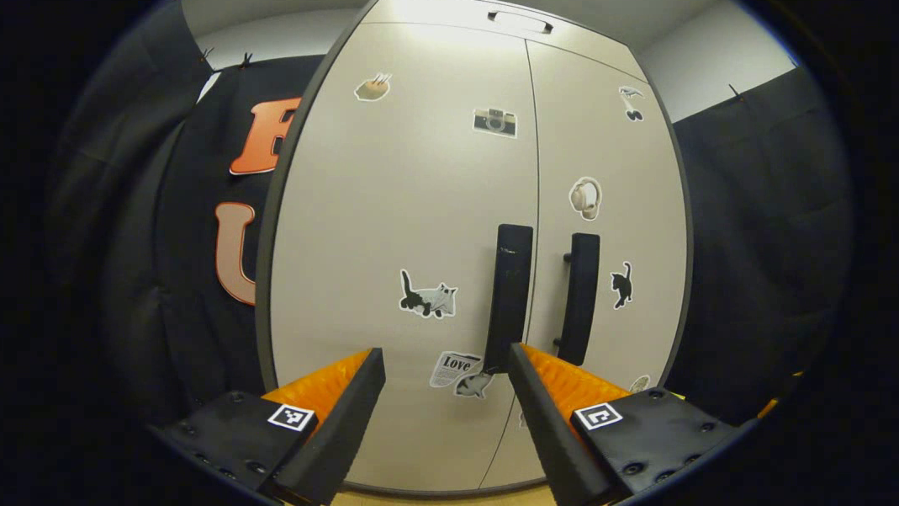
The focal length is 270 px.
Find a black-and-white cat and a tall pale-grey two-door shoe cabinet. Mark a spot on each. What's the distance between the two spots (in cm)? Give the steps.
Black-and-white cat: at (428, 296), depth ≈ 23.9 cm
Tall pale-grey two-door shoe cabinet: at (447, 215), depth ≈ 25.3 cm
Difference in the image plane ≈ 8.7 cm
Depth difference = 25.3 − 23.9 = 1.4 cm
Total distance = √(difference in the image plane² + depth difference²) = √(8.7² + 1.4²) = 8.8 cm
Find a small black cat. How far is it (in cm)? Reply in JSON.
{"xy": [621, 284], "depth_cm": 25.4}
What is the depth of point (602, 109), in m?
0.290
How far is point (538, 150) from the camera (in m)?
0.268
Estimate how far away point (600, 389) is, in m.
0.082
